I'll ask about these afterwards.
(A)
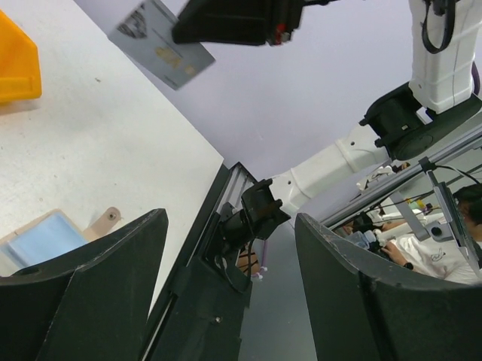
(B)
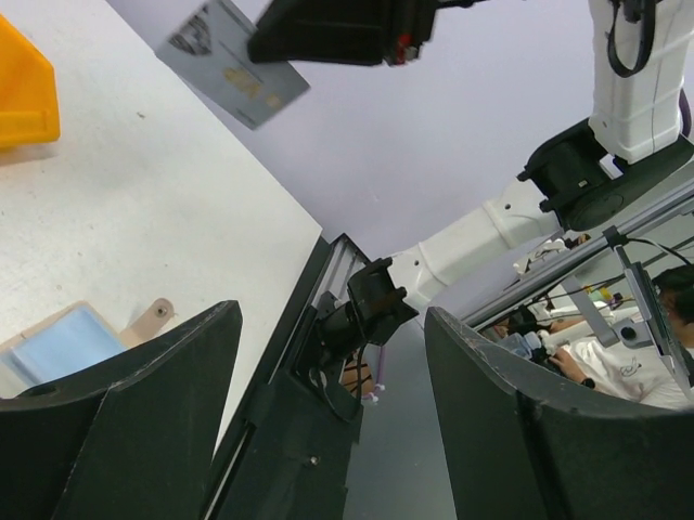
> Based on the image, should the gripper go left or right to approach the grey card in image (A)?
left
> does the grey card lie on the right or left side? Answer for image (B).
left
